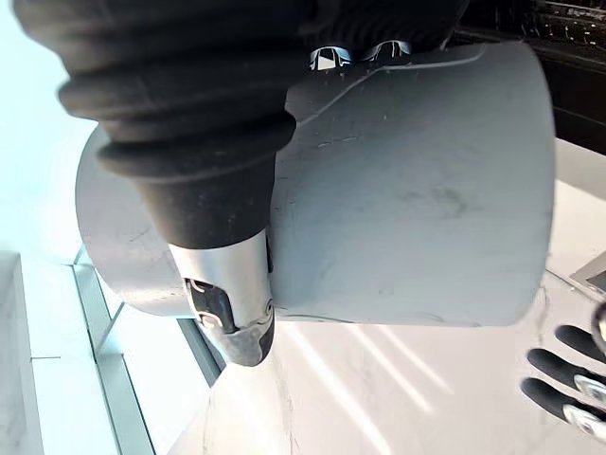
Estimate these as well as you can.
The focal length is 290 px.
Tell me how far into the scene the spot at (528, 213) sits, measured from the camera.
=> approximately 7.5 centimetres
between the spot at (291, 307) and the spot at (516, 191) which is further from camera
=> the spot at (291, 307)
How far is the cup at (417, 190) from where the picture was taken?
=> approximately 7.8 centimetres
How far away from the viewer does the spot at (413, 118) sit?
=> approximately 8.0 centimetres
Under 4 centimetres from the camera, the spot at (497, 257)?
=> no
